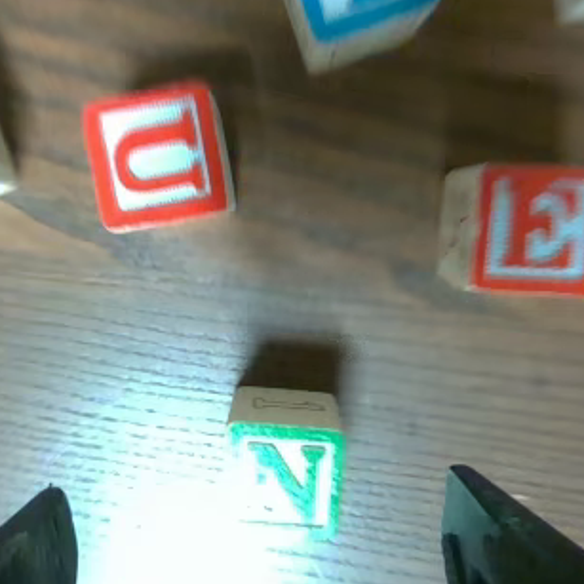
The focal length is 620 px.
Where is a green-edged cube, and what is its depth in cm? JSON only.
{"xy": [288, 436], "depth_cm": 15.2}
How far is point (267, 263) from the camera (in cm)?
17.5
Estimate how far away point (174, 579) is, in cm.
19.2
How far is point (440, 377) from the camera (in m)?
0.178
